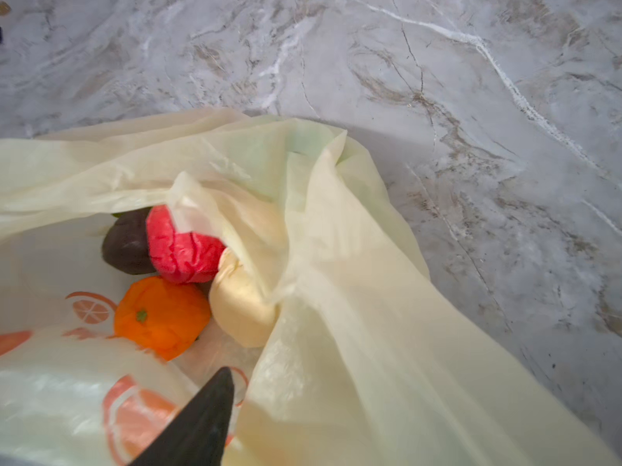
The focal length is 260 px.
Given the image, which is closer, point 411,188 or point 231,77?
point 411,188

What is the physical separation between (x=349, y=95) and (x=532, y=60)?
0.660ft

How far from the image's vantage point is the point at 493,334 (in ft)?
0.674

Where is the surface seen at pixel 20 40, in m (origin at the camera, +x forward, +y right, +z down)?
(0.436, -0.450, -0.279)

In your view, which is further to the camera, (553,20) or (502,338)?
(553,20)

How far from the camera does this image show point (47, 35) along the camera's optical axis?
0.428 m

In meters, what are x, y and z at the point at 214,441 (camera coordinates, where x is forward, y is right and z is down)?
(0.083, -0.030, 0.060)

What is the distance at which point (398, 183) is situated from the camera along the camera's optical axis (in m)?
0.257

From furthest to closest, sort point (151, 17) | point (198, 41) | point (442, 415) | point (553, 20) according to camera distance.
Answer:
point (151, 17)
point (198, 41)
point (553, 20)
point (442, 415)

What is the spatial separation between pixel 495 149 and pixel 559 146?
5.8cm

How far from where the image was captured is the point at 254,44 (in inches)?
13.60

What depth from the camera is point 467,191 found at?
242 millimetres

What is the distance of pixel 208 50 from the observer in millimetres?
356

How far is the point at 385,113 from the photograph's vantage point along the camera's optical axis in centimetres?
28.2

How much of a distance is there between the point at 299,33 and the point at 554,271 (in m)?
0.373

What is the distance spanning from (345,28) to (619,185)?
0.328 meters

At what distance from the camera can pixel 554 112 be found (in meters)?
0.247
